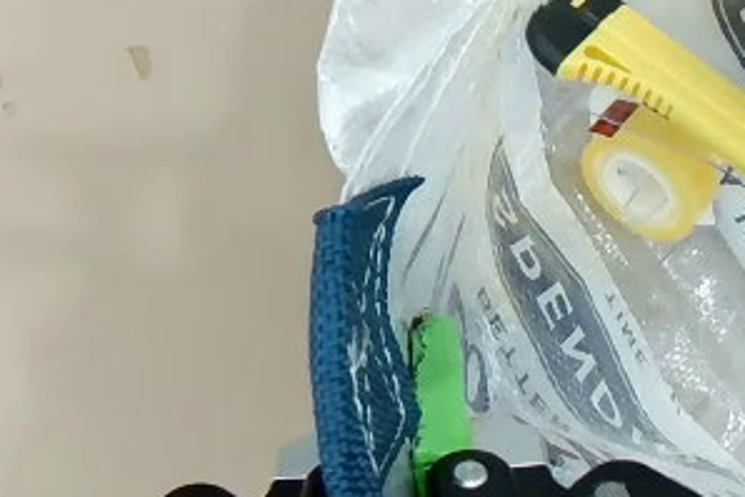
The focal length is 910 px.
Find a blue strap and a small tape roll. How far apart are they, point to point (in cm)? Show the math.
Blue strap: pixel (366, 413), depth ≈ 10.4 cm
Small tape roll: pixel (643, 176), depth ≈ 28.2 cm
Difference in the image plane ≈ 7.4 cm
Depth difference = 28.2 − 10.4 = 17.8 cm
Straight-line distance = √(difference in the image plane² + depth difference²) = √(7.4² + 17.8²) = 19.3 cm
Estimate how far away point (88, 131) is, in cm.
32.3
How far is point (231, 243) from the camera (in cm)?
32.8
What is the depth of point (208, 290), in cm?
32.6
